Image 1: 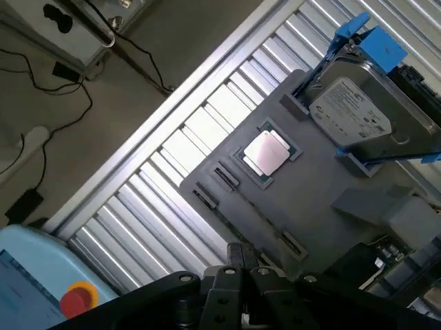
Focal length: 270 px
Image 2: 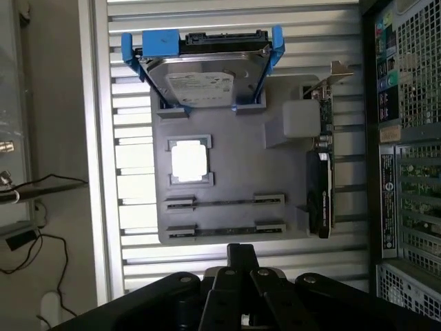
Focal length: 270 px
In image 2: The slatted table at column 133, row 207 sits 35.5 centimetres from the camera.
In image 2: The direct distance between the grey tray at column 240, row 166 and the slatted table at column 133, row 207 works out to 14.9 centimetres.
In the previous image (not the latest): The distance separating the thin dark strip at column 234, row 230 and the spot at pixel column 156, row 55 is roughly 109.0 centimetres.
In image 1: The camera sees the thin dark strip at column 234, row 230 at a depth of 32.8 centimetres.
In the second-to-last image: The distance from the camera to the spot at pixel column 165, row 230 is 34.2 centimetres.
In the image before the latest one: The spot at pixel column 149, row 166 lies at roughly 34.4 centimetres from the camera.
